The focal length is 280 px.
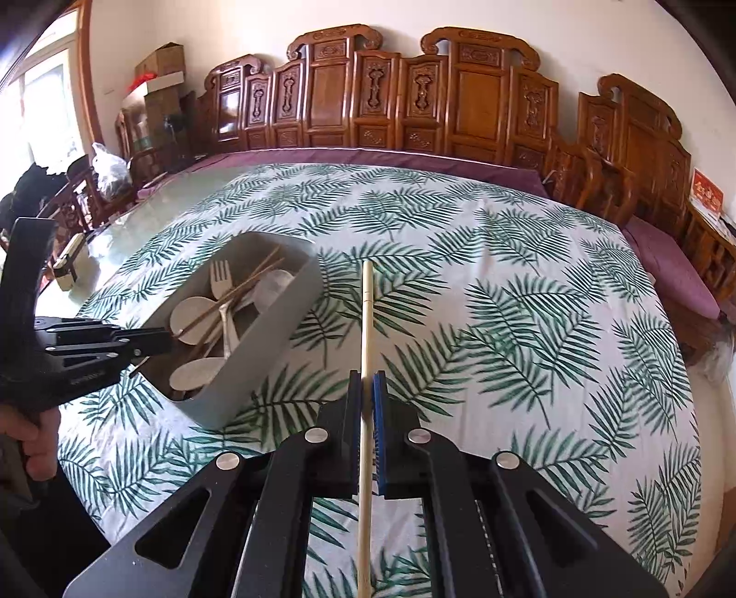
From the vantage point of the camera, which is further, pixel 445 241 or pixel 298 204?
pixel 298 204

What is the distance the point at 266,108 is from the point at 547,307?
1654mm

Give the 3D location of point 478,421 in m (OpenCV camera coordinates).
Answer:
(0.090, 0.089, 0.204)

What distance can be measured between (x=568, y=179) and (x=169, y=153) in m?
2.088

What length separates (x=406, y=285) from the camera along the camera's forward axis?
0.313m

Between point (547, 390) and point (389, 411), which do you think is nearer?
point (389, 411)

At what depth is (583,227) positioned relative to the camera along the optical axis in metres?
0.429

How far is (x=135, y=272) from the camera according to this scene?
379 millimetres

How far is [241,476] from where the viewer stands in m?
0.062

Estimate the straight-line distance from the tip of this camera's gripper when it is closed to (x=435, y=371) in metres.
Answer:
0.127

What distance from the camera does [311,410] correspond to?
21.9 cm

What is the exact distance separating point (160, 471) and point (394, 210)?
470 millimetres

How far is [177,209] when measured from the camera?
1.808ft

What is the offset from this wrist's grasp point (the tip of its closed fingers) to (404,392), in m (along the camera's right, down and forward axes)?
(0.030, 0.031, 0.099)

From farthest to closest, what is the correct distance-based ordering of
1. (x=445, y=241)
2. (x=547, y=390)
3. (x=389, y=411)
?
1. (x=445, y=241)
2. (x=547, y=390)
3. (x=389, y=411)

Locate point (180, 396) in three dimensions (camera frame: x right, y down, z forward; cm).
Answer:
(-16.4, 7.5, 20.2)

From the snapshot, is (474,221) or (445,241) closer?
(445,241)

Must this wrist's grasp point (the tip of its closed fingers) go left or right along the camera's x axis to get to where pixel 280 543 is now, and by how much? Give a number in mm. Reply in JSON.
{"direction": "left", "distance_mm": 19}

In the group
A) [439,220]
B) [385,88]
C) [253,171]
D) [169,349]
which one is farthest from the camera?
[385,88]

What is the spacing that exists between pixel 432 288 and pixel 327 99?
131.0 centimetres

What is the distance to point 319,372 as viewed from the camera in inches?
9.61

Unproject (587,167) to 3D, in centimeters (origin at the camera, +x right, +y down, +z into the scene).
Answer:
(56.5, -36.6, 48.9)

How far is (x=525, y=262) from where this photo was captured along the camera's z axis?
34.3 centimetres

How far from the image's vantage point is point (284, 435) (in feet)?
0.664

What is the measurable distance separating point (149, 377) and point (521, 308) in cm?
39.3

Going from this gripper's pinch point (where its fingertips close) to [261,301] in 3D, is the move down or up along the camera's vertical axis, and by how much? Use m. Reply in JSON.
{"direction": "up", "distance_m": 0.045}

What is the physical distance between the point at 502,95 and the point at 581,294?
3.489ft
